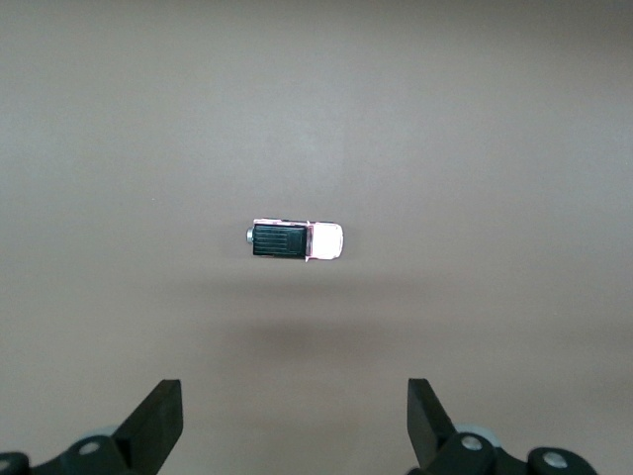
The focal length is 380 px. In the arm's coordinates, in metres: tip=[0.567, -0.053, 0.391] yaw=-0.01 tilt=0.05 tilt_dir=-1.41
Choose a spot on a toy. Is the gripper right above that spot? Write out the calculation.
Toy: at (295, 241)
Spot straight below the gripper: (310, 252)
Offset right in the image: about -0.019 m
Offset up in the image: about 0.016 m
Image right, in the arm's axes = (cos(yaw), sin(yaw)) = (cos(-0.01), sin(-0.01)) = (1.000, -0.010)
Image up, in the arm's axes = (-sin(yaw), cos(yaw)) = (0.010, 1.000)
Move = offset right * image right + offset up * image up = -0.019 * (1.000, -0.010) + 0.016 * (0.010, 1.000) = (-0.019, 0.016) m
Target = tip + move = (0.567, -0.053) + (-0.019, 0.016) = (0.548, -0.037) m
Distance to move = sqrt((-0.019)^2 + 0.016^2) = 0.025 m
Lined up (within 0.02 m)? 0.025 >= 0.02, so no
